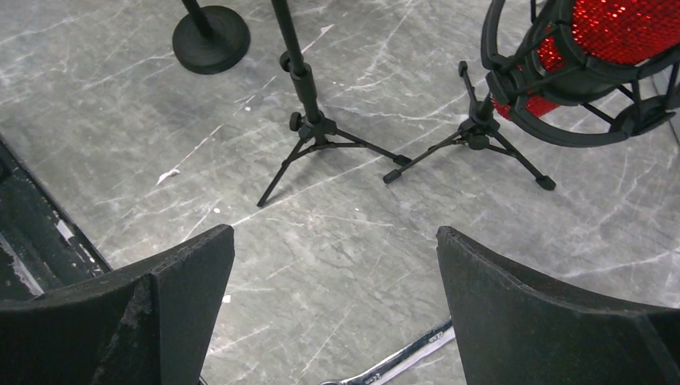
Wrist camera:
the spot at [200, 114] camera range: 469 mm
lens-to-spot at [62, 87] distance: 493 mm
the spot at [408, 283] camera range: 392 mm
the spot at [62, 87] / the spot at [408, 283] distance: 549 mm
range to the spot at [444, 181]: 426 mm
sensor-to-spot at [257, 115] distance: 465 mm
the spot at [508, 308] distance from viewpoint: 82 mm
